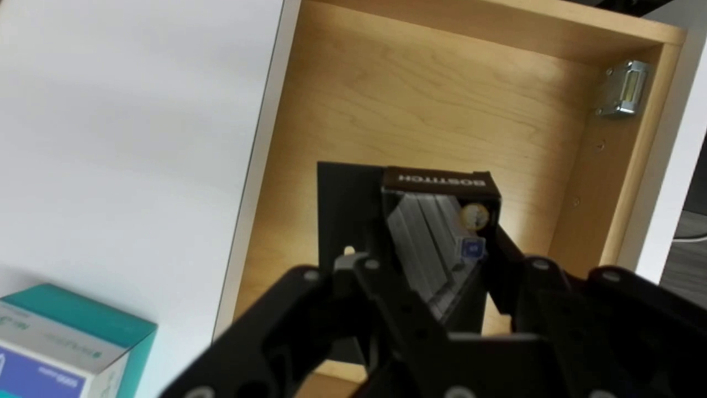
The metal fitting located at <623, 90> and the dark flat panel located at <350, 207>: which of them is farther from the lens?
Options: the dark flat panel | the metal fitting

the metal fitting

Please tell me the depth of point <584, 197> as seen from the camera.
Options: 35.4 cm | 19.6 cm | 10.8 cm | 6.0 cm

35.4 cm

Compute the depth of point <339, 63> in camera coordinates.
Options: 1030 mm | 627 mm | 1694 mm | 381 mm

381 mm

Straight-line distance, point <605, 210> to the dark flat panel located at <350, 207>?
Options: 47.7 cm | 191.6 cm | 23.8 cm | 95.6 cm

23.8 cm

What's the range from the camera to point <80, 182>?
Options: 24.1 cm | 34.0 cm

24.1 cm

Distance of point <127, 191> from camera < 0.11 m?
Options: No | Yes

No

